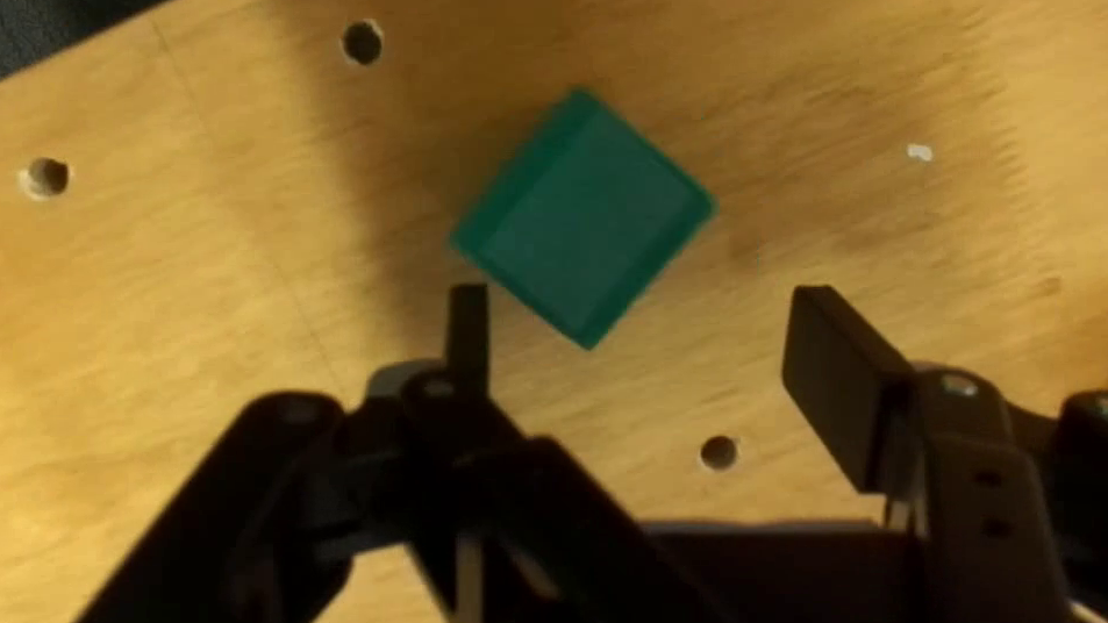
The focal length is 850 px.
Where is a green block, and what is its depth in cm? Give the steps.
Pixel: (588, 219)
Edges: (517, 298), (649, 140)
Size in pixels = √((649 − 517)² + (298 − 140)²) = 206 px
True size ≈ 4.3 cm
Distance = focal length × true size / size in pixels = 850 × 4.3 / 206 = 17.7 cm
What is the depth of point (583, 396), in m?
0.214
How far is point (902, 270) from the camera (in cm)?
20.5
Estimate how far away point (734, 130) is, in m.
0.197
